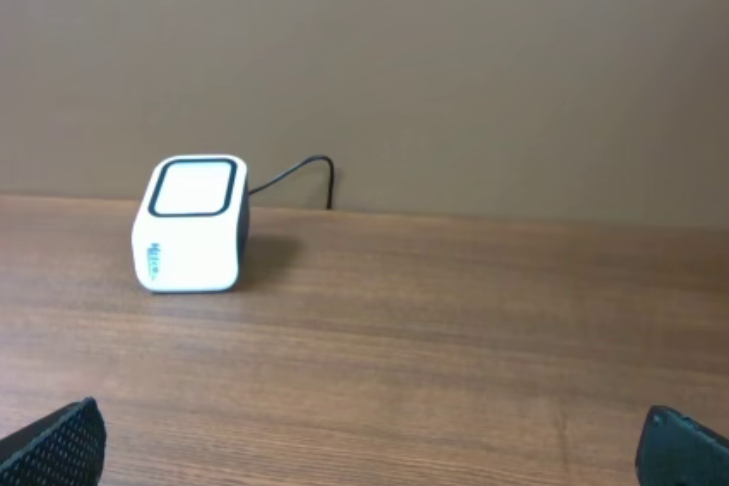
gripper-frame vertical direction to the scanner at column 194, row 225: Down.
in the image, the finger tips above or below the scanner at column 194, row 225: Below.
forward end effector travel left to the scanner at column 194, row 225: 0.355 m.
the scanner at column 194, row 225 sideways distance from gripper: 0.152 m to the left.
